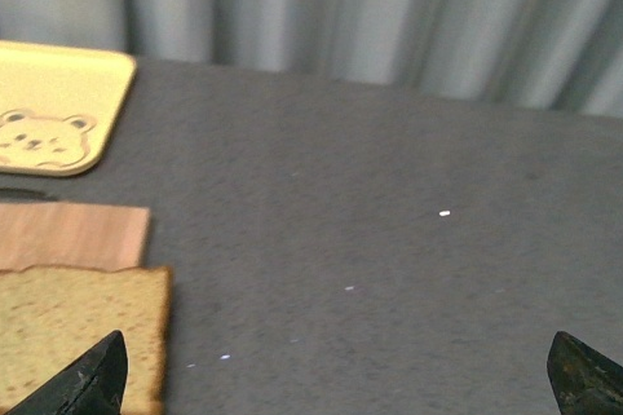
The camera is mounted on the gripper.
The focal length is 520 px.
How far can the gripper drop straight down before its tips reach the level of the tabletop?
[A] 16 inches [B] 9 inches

[B] 9 inches

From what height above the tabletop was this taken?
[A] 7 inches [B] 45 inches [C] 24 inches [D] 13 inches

[D] 13 inches

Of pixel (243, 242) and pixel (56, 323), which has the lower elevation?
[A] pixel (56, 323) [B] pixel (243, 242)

[B] pixel (243, 242)

